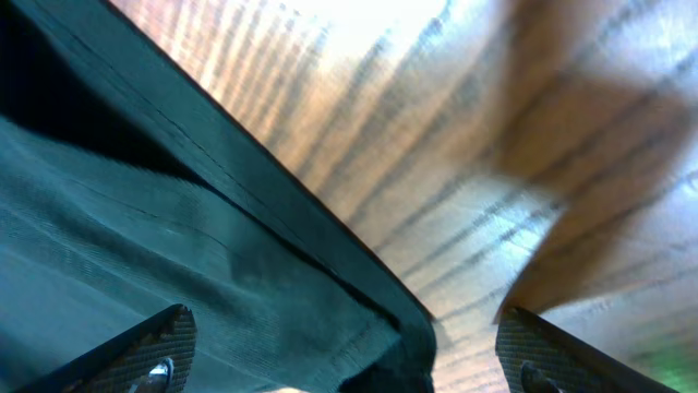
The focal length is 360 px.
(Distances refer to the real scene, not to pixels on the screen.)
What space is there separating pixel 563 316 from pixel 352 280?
0.183 feet

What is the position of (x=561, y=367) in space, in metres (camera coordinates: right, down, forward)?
(0.042, 0.034, 0.069)

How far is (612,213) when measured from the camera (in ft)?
0.23

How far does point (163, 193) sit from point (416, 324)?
0.277 feet

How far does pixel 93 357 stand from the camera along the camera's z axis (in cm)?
6.3

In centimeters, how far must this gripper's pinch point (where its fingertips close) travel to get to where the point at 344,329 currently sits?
2.2

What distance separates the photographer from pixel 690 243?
0.07m

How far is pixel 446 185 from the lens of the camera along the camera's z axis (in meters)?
0.08

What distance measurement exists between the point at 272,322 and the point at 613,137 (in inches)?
4.33

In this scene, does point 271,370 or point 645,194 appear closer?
point 645,194

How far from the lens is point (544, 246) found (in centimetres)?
7.9

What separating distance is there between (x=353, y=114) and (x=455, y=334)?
0.248 feet

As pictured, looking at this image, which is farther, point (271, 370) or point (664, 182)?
point (271, 370)

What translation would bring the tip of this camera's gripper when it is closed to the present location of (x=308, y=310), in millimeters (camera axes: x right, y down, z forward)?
(-12, 3, 20)

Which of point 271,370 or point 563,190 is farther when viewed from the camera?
point 271,370

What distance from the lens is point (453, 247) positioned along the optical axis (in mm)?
87

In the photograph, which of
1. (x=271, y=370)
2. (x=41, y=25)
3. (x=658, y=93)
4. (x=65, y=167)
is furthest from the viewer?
(x=271, y=370)

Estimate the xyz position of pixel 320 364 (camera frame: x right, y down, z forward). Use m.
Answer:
(-0.009, 0.061, 0.128)

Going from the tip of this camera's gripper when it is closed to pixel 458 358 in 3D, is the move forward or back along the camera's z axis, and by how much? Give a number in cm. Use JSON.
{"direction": "forward", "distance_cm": 2.0}

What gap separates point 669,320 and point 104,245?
17.3 centimetres

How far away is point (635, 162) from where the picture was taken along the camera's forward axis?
62 mm

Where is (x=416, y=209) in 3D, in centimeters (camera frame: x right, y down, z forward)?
(1.7, 0.3, 8.4)

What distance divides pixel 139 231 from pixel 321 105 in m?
0.08

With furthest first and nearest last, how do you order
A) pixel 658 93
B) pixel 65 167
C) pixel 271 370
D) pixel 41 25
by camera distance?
pixel 271 370 → pixel 65 167 → pixel 41 25 → pixel 658 93

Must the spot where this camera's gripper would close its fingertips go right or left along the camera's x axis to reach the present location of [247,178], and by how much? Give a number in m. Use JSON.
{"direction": "left", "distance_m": 0.026}

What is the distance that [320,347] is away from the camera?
4.84 inches

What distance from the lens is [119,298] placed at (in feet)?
0.52
